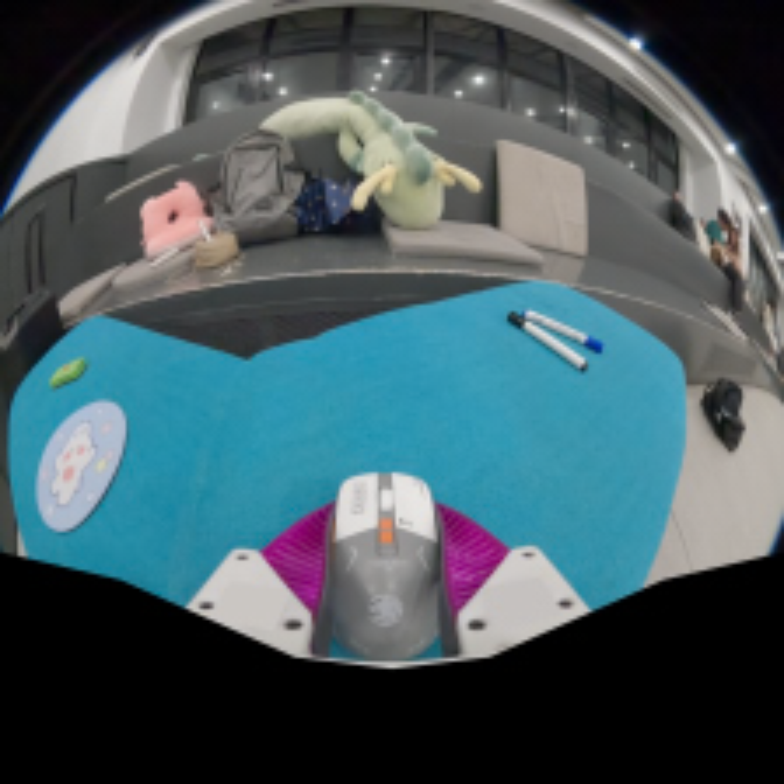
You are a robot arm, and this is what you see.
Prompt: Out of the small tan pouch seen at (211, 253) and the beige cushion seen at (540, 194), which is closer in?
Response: The small tan pouch.

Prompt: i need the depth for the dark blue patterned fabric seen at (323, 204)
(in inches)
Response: About 34.0 in.

